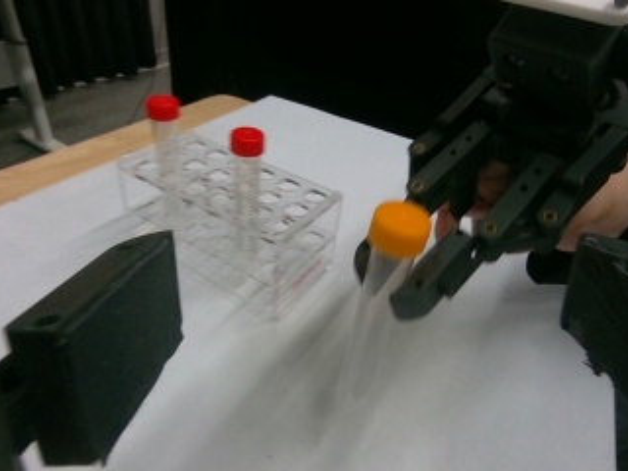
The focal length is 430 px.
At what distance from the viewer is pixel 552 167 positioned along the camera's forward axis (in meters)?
0.171

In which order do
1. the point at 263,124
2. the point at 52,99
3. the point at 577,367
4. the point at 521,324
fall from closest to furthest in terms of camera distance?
the point at 577,367 < the point at 521,324 < the point at 263,124 < the point at 52,99

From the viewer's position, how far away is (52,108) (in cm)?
200.1

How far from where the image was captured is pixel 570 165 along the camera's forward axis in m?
0.175

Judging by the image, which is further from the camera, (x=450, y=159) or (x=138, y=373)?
(x=450, y=159)

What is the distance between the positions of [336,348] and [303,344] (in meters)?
0.023

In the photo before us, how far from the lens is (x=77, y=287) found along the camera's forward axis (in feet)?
0.223

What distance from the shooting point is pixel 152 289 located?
0.080 meters

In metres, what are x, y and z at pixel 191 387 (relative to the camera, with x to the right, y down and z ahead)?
(-0.074, 0.092, 0.260)

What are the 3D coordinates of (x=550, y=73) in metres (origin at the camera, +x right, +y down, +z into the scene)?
(0.095, -0.065, 0.166)

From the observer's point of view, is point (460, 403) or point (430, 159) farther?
point (460, 403)

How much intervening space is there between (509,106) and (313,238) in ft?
0.572

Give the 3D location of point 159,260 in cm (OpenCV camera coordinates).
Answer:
(-2.9, 0.5, 8.2)

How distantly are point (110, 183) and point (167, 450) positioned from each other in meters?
0.290

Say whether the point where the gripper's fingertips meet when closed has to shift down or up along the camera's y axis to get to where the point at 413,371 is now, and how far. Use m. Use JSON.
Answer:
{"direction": "down", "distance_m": 0.084}

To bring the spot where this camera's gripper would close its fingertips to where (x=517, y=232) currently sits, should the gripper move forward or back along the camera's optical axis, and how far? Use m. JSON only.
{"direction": "forward", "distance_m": 0.052}

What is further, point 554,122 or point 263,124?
point 263,124

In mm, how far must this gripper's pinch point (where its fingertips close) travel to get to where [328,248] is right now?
246

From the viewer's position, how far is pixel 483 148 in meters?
0.197

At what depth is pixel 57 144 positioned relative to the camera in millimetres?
1687

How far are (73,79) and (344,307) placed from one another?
7.782 ft

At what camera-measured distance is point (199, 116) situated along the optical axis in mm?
633

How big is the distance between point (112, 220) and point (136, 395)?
13.48 inches

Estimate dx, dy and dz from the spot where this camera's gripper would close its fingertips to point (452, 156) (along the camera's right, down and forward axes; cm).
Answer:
(4.9, -4.4, 7.9)

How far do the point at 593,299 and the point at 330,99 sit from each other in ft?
3.921

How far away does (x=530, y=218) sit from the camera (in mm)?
168

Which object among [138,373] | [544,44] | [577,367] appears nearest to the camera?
[138,373]
